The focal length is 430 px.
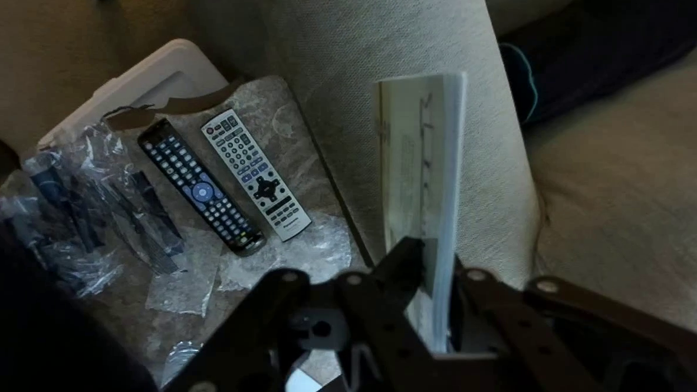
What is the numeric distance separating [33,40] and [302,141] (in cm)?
77.4

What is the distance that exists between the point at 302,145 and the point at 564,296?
52.1 centimetres

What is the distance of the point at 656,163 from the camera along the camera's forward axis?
60.7 centimetres

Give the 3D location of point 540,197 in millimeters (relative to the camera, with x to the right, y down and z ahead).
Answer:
(276, 2, 628)

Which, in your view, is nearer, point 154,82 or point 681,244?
point 681,244

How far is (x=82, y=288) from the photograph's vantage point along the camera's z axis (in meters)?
0.519

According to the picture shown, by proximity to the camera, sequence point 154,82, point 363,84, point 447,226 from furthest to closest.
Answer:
point 154,82 → point 363,84 → point 447,226

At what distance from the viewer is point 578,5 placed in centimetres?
74.4

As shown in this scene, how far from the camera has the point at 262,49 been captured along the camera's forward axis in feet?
3.568

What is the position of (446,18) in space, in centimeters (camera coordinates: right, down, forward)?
(10.9, -19.9, 49.1)

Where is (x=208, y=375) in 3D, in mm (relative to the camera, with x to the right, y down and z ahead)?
(-28, 36, 86)

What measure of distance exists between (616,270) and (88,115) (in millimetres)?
975

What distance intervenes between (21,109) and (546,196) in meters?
1.106

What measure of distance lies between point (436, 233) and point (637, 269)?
505mm

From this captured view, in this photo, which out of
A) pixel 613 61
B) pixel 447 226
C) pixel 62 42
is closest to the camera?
pixel 447 226

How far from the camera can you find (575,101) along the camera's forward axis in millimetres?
729

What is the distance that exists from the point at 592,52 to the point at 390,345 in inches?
30.26

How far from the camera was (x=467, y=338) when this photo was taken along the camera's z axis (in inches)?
4.70

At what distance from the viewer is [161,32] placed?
1024mm

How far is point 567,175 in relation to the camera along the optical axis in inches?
25.31

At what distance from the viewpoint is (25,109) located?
98.2cm

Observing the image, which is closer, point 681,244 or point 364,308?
point 364,308

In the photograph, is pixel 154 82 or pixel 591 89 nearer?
pixel 591 89
